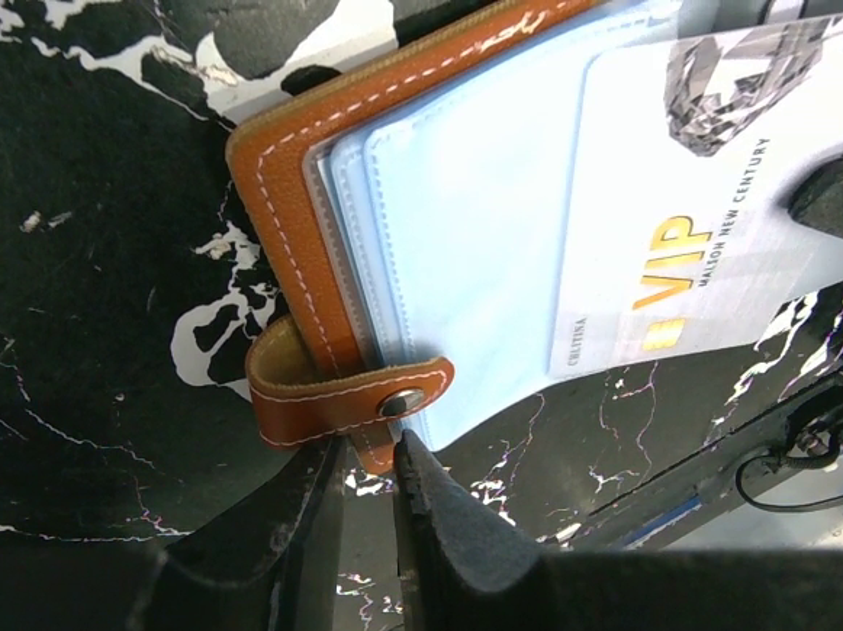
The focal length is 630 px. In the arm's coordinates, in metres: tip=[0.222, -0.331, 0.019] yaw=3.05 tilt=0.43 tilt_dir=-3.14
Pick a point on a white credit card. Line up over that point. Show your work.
White credit card: pixel (721, 112)
Where the gripper would land: (364, 428)
Offset right in the picture ≈ 0.059 m
Offset up in the picture ≈ 0.074 m
Picture right, in the arm's axes = (cos(yaw), sin(yaw)) = (cos(3.05), sin(3.05)) = (-0.996, 0.091)
Picture up, in the arm's axes = (-sin(yaw), cos(yaw)) = (-0.091, -0.996)
Move = offset right × picture right + offset up × picture up = 0.059 × (-0.996, 0.091) + 0.074 × (-0.091, -0.996) = (-0.065, -0.068) m
Goal = tip + move = (0.222, -0.331) + (-0.065, -0.068) = (0.157, -0.399) m
Length of the move = √((-0.065)² + (-0.068)²) = 0.094 m
Lined up already (within 0.02 m)? 0.094 ≥ 0.02, so no
